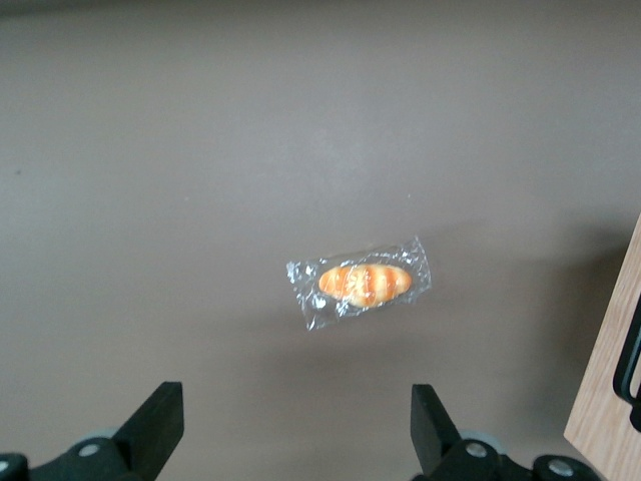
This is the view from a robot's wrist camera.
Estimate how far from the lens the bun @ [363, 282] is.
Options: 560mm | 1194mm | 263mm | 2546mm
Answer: 560mm
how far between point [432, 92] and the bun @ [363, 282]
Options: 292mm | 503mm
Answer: 292mm
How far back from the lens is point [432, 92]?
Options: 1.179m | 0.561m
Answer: 0.561m
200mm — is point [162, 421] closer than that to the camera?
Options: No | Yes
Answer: Yes
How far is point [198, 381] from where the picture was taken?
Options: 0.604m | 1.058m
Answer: 0.604m
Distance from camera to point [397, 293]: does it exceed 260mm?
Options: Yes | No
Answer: Yes
